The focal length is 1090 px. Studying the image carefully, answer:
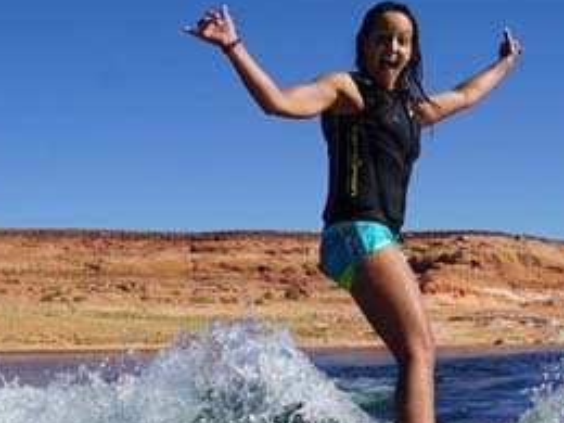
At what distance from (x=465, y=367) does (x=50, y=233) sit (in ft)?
178

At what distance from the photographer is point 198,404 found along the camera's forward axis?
7.91 metres

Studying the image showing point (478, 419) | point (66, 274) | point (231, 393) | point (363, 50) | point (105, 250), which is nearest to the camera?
point (363, 50)

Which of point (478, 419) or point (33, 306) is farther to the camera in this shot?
point (33, 306)

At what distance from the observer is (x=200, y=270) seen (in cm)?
5601

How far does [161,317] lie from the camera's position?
34.1m

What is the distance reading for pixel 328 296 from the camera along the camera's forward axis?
43.9 m

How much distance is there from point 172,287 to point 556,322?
17.0 m

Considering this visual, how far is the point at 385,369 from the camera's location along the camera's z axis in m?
18.1

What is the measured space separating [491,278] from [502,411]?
35818mm

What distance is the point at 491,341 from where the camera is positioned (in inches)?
1233

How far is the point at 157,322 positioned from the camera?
32332mm

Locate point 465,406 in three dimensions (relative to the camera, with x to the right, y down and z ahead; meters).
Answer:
(2.13, 2.27, 12.40)

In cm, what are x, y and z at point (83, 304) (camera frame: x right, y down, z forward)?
(-673, 323, 3787)

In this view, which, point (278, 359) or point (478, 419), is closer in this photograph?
point (278, 359)

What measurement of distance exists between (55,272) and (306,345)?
27416 millimetres

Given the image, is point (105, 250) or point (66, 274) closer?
point (66, 274)

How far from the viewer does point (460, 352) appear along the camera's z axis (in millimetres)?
27061

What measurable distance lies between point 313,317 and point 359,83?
3179cm

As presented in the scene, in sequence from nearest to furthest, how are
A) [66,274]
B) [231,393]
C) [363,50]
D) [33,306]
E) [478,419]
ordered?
[363,50], [231,393], [478,419], [33,306], [66,274]

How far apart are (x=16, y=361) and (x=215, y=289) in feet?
71.3

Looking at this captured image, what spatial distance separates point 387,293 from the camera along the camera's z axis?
399 centimetres

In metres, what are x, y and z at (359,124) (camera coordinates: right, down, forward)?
(0.30, -0.33, 4.22)
